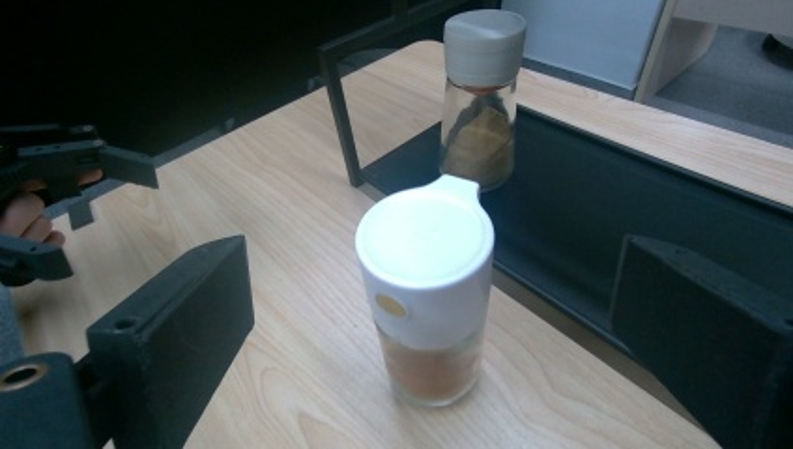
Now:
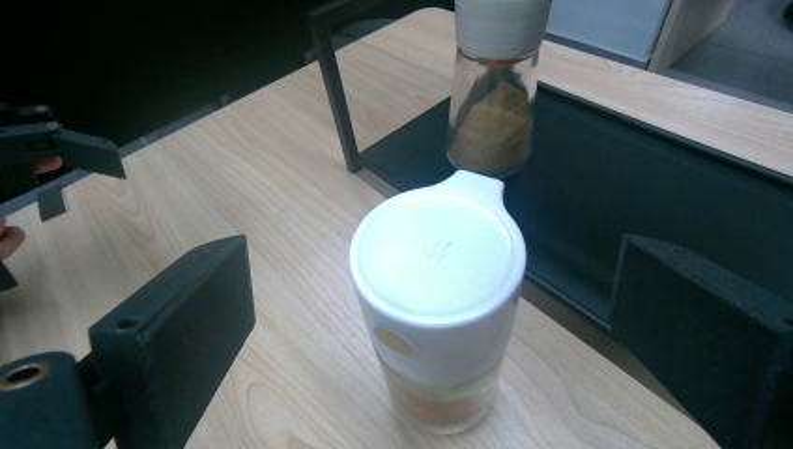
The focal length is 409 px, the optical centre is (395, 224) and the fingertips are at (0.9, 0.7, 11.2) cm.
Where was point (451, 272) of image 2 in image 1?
[436, 248]
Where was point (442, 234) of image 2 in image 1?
[429, 222]
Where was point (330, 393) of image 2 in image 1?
[334, 376]
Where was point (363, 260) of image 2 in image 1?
[366, 240]
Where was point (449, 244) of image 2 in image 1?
[434, 229]
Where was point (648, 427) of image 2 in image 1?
[612, 400]
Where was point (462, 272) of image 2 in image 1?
[445, 248]
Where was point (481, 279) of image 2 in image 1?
[459, 253]
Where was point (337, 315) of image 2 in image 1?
[341, 309]
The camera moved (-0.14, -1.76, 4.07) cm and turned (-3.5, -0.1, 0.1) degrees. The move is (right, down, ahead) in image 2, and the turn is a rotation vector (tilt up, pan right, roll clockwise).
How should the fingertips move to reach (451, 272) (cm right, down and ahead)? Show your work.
In image 1: (436, 248)
Lens distortion: small
Corrected for the turn = (436, 248) rotated by (3.5, 0.1, -0.1) degrees = (437, 223)
Parallax in y = 223 - 272 = -49 px
Pixels from centre = 223 - 224 = -1 px
Depth = (focal length × move down - pixels from centre × move ahead) / parallax = (409 × (-1.76) - (-1) × 4.07) / (-49) = (-719.84 - (-4.07)) / (-49) = -715.77 / (-49) = 14.6 cm
Right of the camera = (x - centre x) × depth / focal length = (451 - 395) × 14.6 / 409 = 2.0 cm
Down from the camera = (y - centre y) × depth / focal length = (272 - 224) × 14.6 / 409 = 1.7 cm
From the fingertips = (right, down, depth) - fingertips = (2.0, 1.7, 14.6) - (0.9, 0.7, 11.2) = (1.1, 1.0, 3.4) cm
Between the fingers? no
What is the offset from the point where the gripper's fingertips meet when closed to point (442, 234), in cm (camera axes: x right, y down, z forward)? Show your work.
In image 1: (429, 222)
Lens distortion: small
Corrected for the turn = (429, 222) rotated by (3.5, 0.1, -0.1) degrees = (430, 197)
Parallax in y = 197 - 234 = -37 px
Pixels from centre = 197 - 224 = -27 px
Depth = (focal length × move down - pixels from centre × move ahead) / parallax = (409 × (-1.76) - (-27) × 4.07) / (-37) = (-719.84 - (-109.89)) / (-37) = -609.95 / (-37) = 16.5 cm
Right of the camera = (x - centre x) × depth / focal length = (442 - 395) × 16.5 / 409 = 1.9 cm
Down from the camera = (y - centre y) × depth / focal length = (234 - 224) × 16.5 / 409 = 0.4 cm
From the fingertips = (right, down, depth) - fingertips = (1.9, 0.4, 16.5) - (0.9, 0.7, 11.2) = (1.0, -0.3, 5.3) cm
Between the fingers? no
